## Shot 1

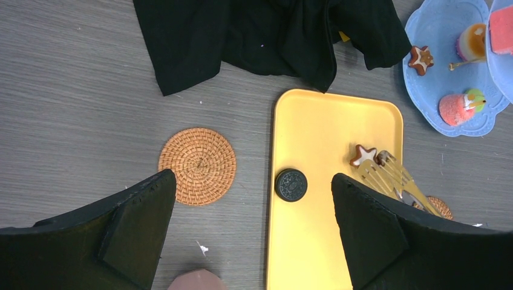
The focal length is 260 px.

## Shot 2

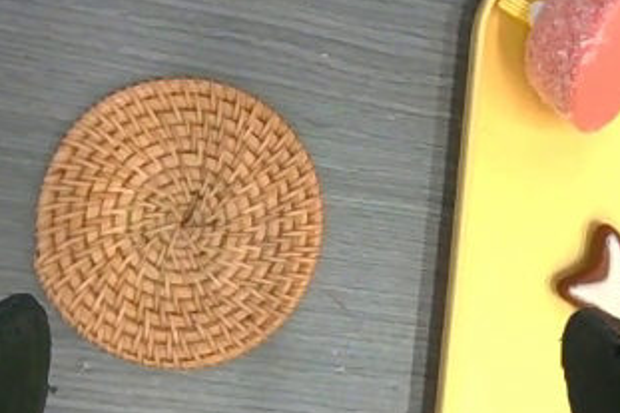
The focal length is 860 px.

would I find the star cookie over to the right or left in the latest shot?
right
